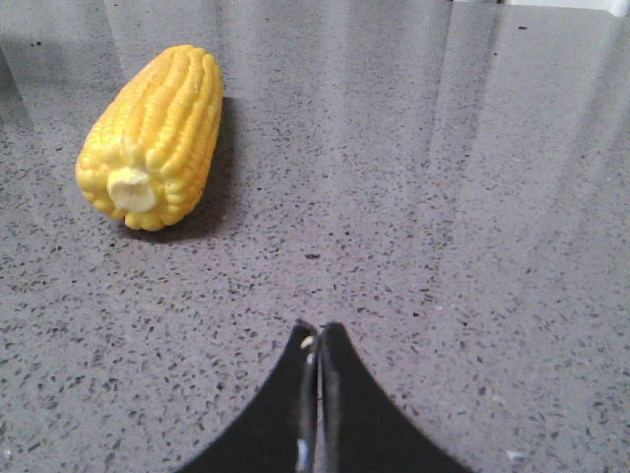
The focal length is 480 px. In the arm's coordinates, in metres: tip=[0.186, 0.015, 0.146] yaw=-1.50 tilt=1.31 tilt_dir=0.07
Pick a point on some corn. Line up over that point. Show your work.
Corn: at (145, 158)
Going straight down, the gripper lands at: (320, 445)
Error right in the image ≈ -0.067 m
Error up in the image ≈ 0.092 m
Image right, in the arm's axes = (cos(yaw), sin(yaw)) = (cos(-1.50), sin(-1.50)) = (0.071, -0.997)
Image up, in the arm's axes = (-sin(yaw), cos(yaw)) = (0.997, 0.071)
Move = error right * image right + error up * image up = -0.067 * (0.071, -0.997) + 0.092 * (0.997, 0.071) = (0.087, 0.073) m
Goal = tip + move = (0.186, 0.015) + (0.087, 0.073) = (0.273, 0.088) m
Length of the move = sqrt(0.087^2 + 0.073^2) = 0.114 m
Lined up to begin with (within 0.02 m)? 0.114 >= 0.02, so no
